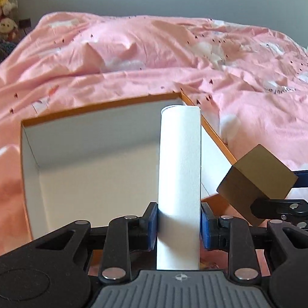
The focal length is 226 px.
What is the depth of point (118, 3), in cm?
166.2
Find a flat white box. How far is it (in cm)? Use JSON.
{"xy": [179, 169], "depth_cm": 13.7}
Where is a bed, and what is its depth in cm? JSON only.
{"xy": [240, 79], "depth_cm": 54.3}
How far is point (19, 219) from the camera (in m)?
0.248
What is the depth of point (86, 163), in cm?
37.1
